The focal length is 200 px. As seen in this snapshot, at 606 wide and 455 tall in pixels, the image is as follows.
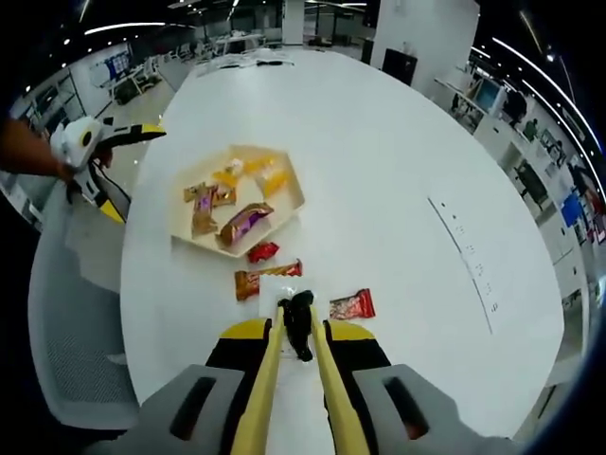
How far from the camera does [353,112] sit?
0.48 meters

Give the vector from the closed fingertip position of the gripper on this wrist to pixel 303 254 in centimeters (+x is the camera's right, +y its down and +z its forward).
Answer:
(-0.6, -2.5, 13.7)

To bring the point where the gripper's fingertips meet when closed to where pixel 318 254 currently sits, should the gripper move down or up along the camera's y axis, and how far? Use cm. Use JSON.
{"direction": "up", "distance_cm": 2.5}

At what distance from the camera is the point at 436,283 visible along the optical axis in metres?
0.24

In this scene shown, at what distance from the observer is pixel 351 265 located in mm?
259

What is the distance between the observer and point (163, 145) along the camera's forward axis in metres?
0.40

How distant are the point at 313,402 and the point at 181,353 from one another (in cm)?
17.3

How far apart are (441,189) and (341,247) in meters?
0.29

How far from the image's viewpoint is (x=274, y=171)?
1.030 ft

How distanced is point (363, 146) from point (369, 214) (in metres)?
0.19

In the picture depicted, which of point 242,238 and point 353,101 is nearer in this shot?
point 242,238

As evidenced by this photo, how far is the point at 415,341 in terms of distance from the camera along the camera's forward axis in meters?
0.20

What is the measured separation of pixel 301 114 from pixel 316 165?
0.695ft

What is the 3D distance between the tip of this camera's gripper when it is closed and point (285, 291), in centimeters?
3.0

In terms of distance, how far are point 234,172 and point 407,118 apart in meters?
0.58

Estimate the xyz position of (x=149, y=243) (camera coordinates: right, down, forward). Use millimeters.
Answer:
(-247, 19, 262)

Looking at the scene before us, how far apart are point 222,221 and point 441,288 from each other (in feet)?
1.15

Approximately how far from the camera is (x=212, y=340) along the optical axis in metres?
0.20

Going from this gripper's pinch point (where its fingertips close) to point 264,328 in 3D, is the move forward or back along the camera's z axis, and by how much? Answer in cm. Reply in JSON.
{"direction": "back", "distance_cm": 3.8}

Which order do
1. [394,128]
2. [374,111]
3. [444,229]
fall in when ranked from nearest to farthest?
[444,229], [394,128], [374,111]

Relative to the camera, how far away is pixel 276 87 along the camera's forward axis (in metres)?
0.57

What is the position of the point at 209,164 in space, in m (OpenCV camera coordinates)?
(-0.161, -0.121, 0.320)

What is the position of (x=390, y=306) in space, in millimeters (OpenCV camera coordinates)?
(120, 98, 230)

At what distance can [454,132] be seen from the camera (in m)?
0.52

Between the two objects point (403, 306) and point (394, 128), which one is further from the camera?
point (394, 128)

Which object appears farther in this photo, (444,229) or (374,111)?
(374,111)

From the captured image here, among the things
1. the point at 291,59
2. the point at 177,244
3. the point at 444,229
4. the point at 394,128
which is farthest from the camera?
the point at 291,59
